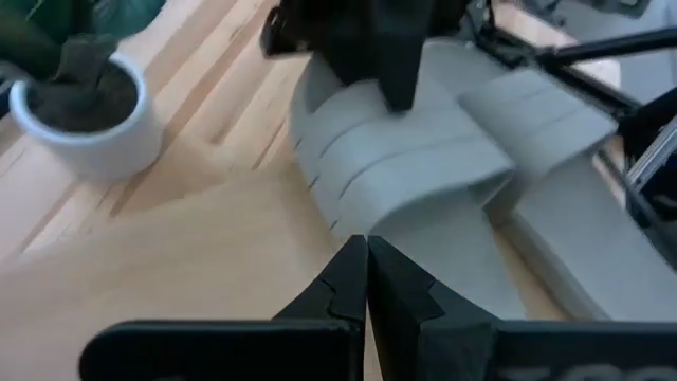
In the plane perpendicular to the gripper's axis, the tool must move to align with the small potted plant seen at (80,105) by 215mm left and 29mm up.
The left-right offset of the grey slide seen at (584,245) with respect to the end effector is 150mm right.
Depth-wise, along the approach, the small potted plant seen at (80,105) lies in front of the fingers by 176mm.
